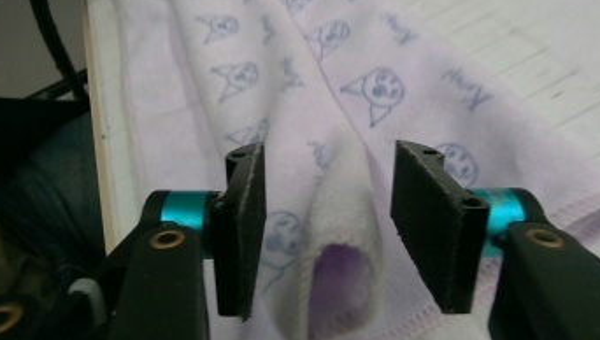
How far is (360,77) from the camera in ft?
0.676

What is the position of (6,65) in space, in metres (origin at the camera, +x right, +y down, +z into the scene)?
(-1.109, -0.394, 1.389)

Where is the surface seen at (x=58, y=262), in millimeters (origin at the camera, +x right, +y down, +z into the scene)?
(-210, 80, 327)

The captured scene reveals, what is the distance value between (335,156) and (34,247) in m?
0.308

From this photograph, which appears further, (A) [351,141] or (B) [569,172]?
(A) [351,141]

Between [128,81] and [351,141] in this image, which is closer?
[351,141]

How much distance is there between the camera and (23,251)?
319 mm

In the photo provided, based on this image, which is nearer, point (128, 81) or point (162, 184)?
point (162, 184)

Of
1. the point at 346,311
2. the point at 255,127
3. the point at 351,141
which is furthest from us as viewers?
the point at 255,127

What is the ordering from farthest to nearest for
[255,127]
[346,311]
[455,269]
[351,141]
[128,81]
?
[128,81] > [255,127] > [351,141] > [346,311] > [455,269]

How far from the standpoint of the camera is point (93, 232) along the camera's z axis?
345mm

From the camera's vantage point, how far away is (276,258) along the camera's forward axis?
0.145m

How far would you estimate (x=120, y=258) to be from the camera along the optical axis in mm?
67

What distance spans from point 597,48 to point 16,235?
43.5 cm

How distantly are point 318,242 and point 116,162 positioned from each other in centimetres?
16.2

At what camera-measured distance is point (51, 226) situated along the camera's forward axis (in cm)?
34.1

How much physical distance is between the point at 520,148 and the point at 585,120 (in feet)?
0.176

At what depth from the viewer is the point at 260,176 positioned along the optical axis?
0.322ft

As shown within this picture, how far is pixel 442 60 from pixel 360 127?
52 mm

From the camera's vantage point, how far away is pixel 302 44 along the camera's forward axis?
21.9 centimetres

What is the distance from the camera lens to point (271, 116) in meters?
0.186

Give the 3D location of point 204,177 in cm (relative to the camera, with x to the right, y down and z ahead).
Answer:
(-5.1, 0.4, 20.2)

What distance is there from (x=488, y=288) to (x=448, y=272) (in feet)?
0.183
